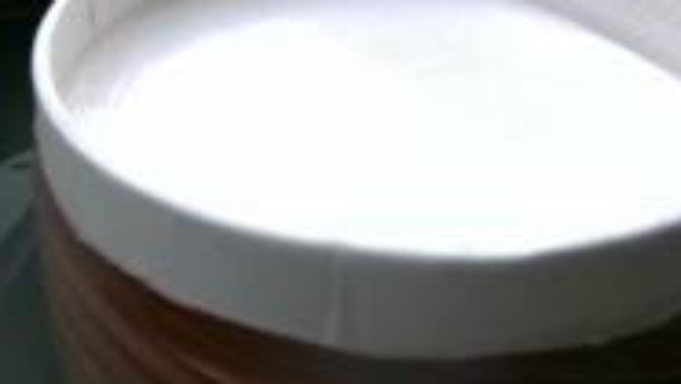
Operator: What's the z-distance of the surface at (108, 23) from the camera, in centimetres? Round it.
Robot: 9
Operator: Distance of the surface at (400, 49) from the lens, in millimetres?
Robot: 88
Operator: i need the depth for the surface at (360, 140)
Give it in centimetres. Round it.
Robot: 8
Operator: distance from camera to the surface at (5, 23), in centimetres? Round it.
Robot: 116
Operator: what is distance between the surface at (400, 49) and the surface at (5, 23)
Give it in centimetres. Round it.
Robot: 121
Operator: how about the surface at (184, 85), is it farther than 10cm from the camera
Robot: nope
